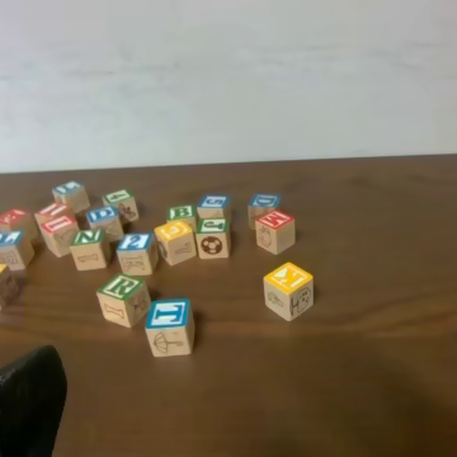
Input: Can you estimate how wide the cube at [288, 281] actually is (cm)? Roughly is fine. Spell it out.
Output: Four centimetres.
Input: What depth does the camera see the cube at [288, 281] at (cm)? Roughly is fine. Spell it out.
Output: Thirty-three centimetres.
